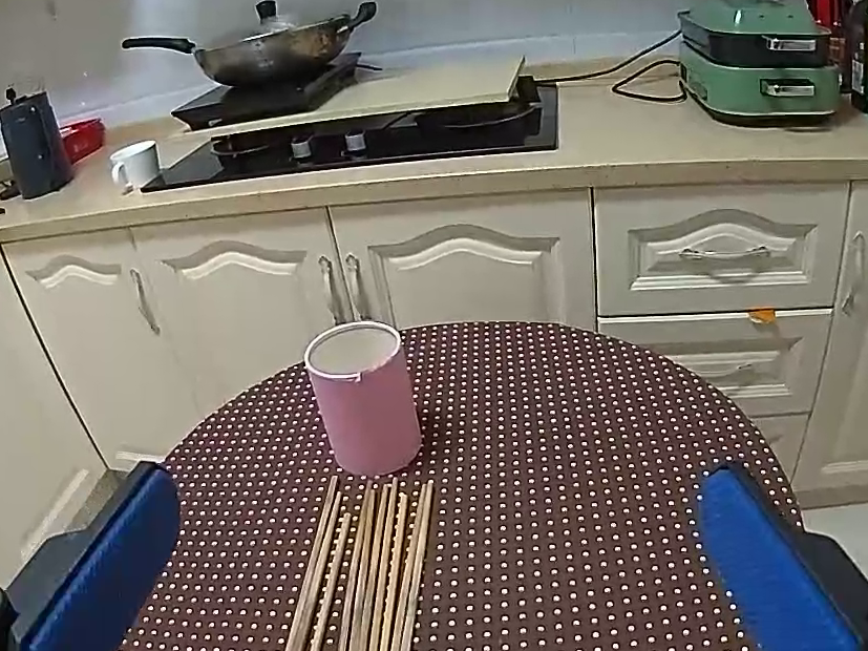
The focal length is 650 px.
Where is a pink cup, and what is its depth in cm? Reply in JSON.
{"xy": [362, 447], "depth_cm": 50.5}
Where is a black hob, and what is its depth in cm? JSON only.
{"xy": [525, 121], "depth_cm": 106.3}
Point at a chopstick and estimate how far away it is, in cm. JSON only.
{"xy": [326, 513], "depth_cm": 48.4}
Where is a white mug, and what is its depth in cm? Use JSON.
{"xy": [134, 163], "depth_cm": 107.8}
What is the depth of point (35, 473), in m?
1.189
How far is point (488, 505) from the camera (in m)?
0.476
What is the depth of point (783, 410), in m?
1.001
